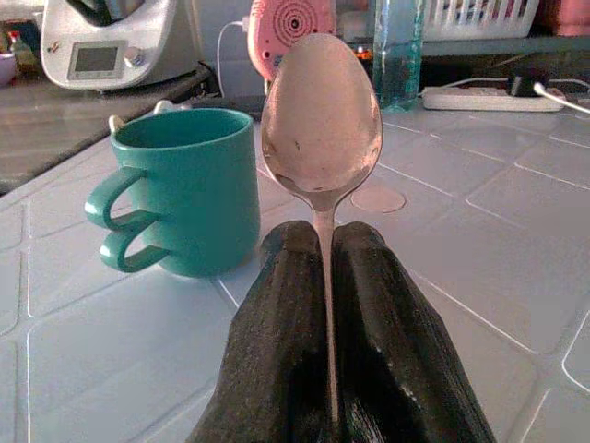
distance from camera to the spoon at pixel (323, 120): 0.124 metres
the mug at pixel (188, 188) depth from viewpoint: 0.188 metres
distance from camera to the surface at (331, 167): 0.123 metres
